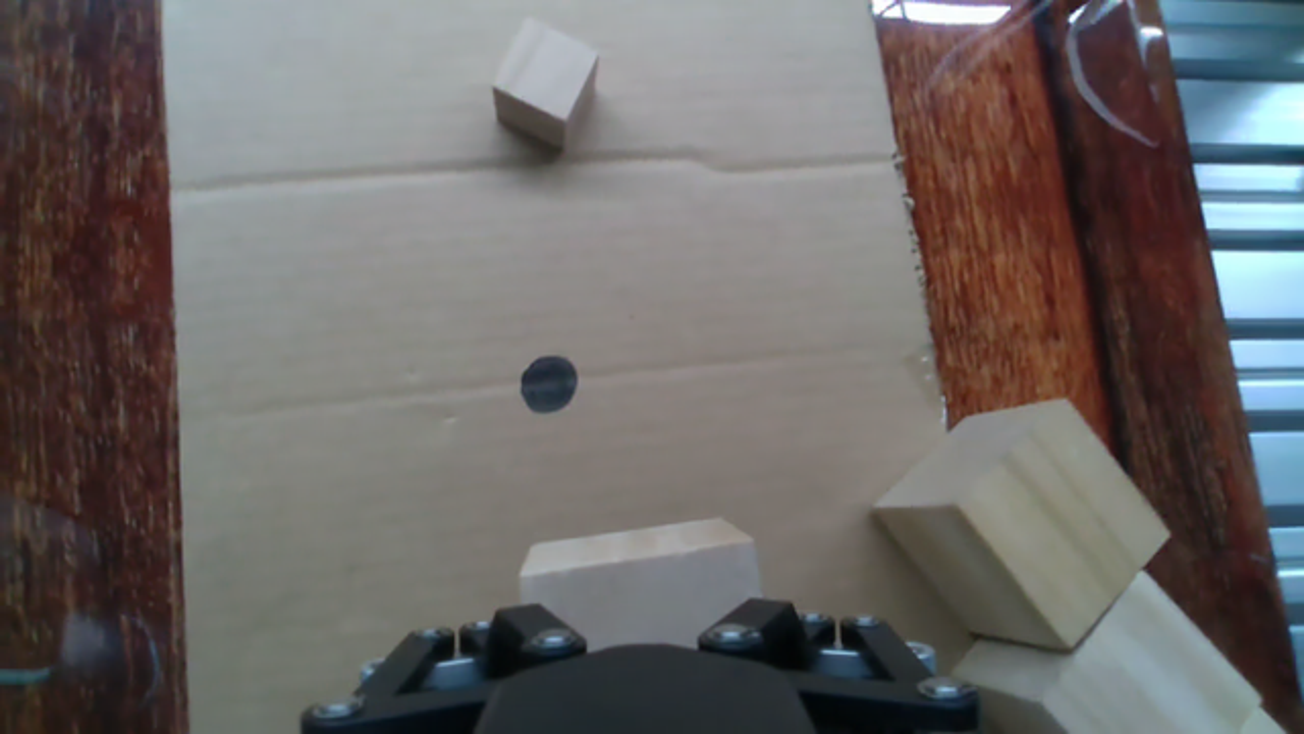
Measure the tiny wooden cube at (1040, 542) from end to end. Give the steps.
Real size ≈ 8.1 cm
Edge pixels: (951, 433), (1099, 614)
Size in the image = √((1099 − 951)² + (614 − 433)²) = 234 px
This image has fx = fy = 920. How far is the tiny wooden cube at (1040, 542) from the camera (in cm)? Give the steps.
Depth = focal length × real size / size in the image = 920 × 8.1 / 234 = 31.8 cm
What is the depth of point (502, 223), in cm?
35.9
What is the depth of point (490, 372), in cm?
34.9
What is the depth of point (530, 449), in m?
0.35
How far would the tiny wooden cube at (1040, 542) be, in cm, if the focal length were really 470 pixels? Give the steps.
Depth = focal length × real size / size in the image = 470 × 8.1 / 234 = 16.3 cm
